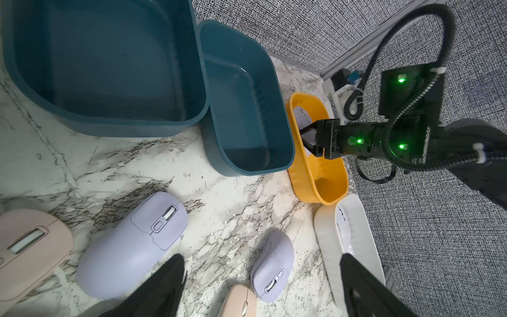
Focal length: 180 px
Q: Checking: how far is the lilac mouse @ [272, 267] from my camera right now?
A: About 27.4 cm
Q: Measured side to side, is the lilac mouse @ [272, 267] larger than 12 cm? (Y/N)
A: N
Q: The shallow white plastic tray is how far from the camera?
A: About 47.0 cm
